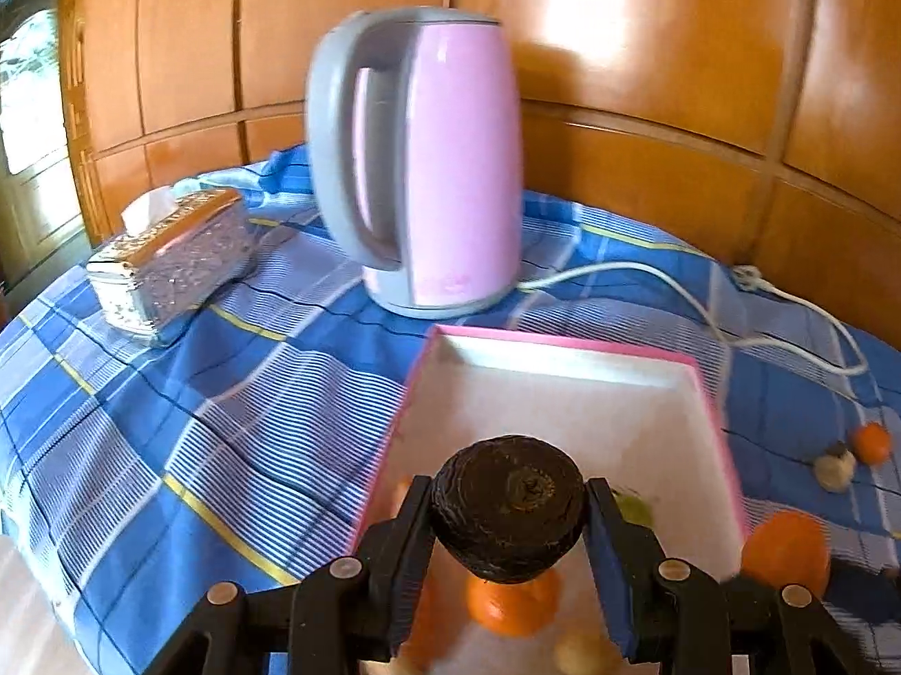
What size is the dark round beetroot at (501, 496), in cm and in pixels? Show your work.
Physical size ≈ 3.9 cm
Edge pixels: (458, 453), (561, 556)
Size in the image = √((561 - 458)² + (556 - 453)²) = 146 px
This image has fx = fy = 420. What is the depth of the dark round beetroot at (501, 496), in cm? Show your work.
Depth = focal length · physical size / size in the image = 420 · 3.9 / 146 = 11.2 cm
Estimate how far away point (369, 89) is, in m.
0.224
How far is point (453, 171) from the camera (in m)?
0.268
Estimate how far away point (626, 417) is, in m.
0.275
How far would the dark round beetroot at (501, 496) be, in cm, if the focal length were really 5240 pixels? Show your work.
Depth = focal length · physical size / size in the image = 5240 · 3.9 / 146 = 140.0 cm
